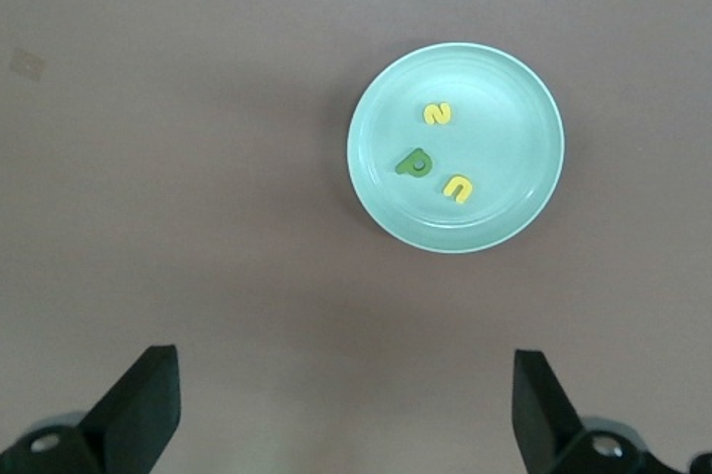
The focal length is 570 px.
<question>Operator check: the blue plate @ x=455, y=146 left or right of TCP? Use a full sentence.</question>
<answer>To reach the blue plate @ x=455, y=146, the hand has to go right.</answer>
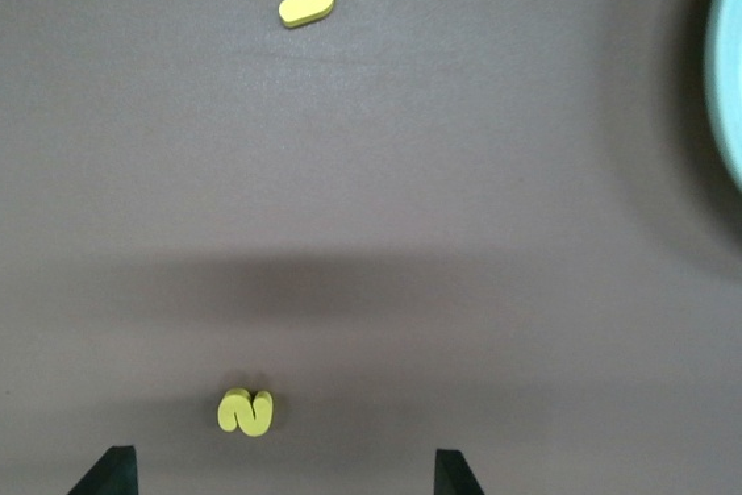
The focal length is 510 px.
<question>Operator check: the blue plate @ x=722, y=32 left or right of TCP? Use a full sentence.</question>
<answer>To reach the blue plate @ x=722, y=32, the hand has to go right.</answer>
